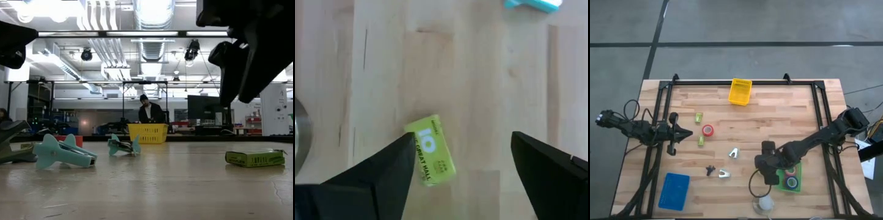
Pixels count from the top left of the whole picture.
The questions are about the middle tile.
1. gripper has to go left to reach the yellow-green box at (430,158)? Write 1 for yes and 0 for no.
1
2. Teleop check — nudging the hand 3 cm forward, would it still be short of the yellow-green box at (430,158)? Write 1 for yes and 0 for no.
1
